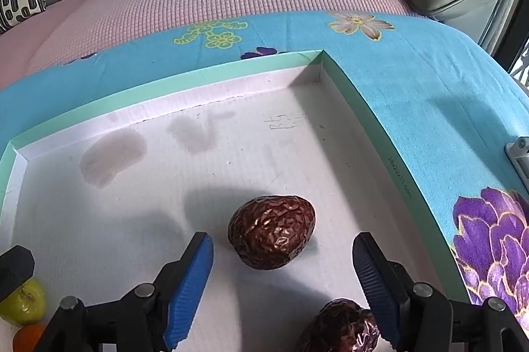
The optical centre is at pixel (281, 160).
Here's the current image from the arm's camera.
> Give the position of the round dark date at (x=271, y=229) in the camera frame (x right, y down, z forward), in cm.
(-0.4, 2.6, 11.3)
